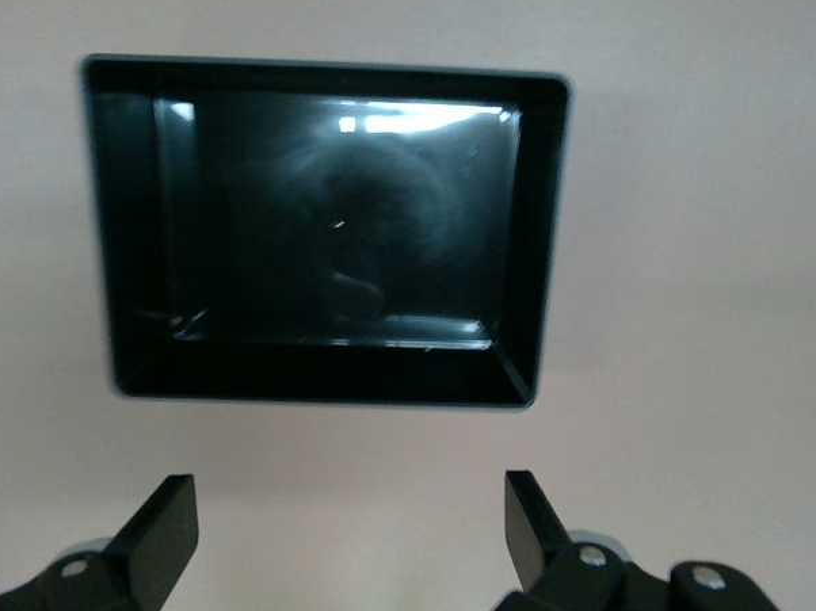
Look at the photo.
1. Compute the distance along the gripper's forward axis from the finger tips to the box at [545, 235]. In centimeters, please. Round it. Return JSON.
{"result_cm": 23}
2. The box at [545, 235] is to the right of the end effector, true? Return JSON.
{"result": true}
